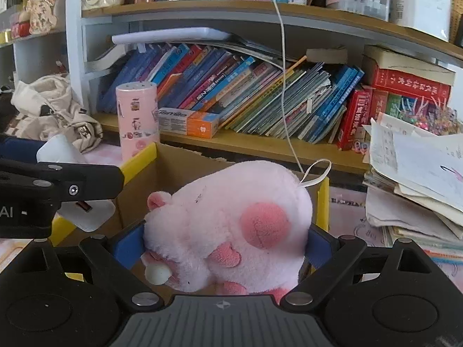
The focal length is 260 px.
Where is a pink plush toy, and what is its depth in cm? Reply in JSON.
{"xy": [230, 225], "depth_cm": 10.6}
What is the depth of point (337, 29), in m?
0.471
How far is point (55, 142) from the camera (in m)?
0.146
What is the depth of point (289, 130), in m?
0.572
